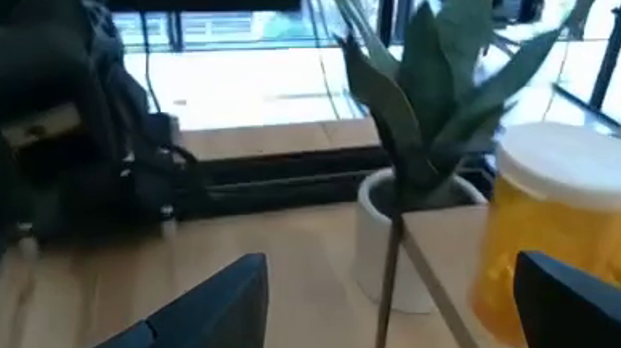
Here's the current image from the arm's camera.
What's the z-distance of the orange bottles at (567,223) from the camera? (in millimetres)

About 148 mm from the camera.

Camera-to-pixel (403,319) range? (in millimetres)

It's roughly 375 mm from the lens.

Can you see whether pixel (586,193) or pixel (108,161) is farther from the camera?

My answer is pixel (108,161).

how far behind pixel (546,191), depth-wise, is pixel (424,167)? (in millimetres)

Around 194 mm, I think.

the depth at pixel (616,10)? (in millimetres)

Its depth is about 2734 mm.

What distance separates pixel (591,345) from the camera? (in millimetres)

Close to 75 mm.

